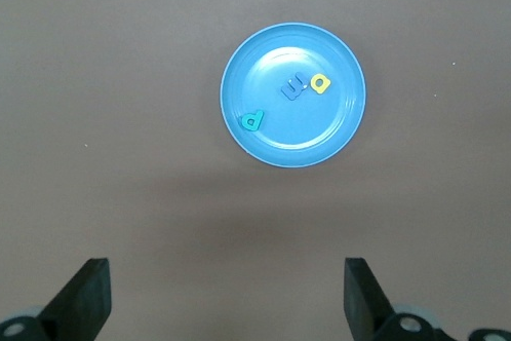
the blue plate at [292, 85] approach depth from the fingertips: 398mm
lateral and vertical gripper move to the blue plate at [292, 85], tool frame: right 64mm, up 70mm
